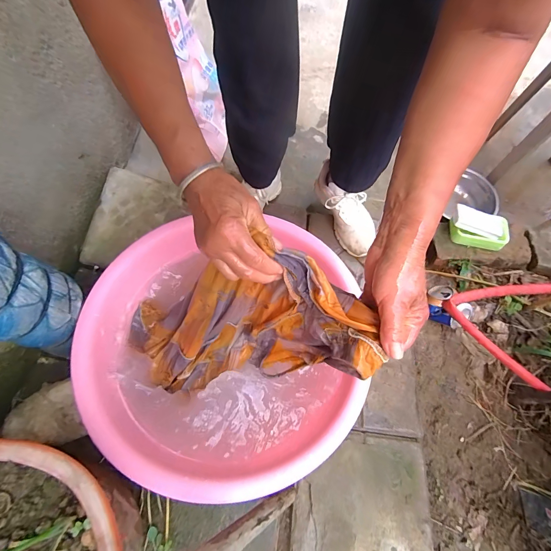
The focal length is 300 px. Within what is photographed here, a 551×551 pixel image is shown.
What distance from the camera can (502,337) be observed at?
0.67m

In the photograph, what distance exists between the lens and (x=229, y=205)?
0.29 meters

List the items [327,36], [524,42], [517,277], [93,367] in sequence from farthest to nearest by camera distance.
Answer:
[327,36] → [517,277] → [93,367] → [524,42]

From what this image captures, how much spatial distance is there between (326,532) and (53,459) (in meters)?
0.44

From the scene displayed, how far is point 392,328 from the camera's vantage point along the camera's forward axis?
0.29 m

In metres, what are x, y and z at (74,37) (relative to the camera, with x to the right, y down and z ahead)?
(-0.374, -0.444, 0.559)

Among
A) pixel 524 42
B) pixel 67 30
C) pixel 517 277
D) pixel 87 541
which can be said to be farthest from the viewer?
pixel 517 277

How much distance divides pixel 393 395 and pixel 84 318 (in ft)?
1.92

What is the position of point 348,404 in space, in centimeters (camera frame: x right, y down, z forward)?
(10.7, 18.8, 43.6)

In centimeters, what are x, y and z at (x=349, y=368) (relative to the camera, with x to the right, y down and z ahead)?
(8.0, 10.0, 32.4)

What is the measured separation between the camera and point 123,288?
52.5 cm

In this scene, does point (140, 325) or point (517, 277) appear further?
point (517, 277)

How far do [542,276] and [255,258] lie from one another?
2.645 feet

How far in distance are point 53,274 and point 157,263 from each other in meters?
0.18

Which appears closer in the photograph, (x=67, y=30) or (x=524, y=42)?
(x=524, y=42)

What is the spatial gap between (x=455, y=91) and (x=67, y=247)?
68.7cm

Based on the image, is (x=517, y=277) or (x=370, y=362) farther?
(x=517, y=277)

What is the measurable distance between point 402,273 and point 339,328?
93 millimetres

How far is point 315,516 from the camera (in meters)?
0.50

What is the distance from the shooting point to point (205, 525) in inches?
18.96

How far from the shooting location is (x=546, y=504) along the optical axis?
54.6 cm

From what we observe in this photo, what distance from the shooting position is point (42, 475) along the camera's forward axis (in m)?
0.30

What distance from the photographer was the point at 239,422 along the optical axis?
46.8 cm
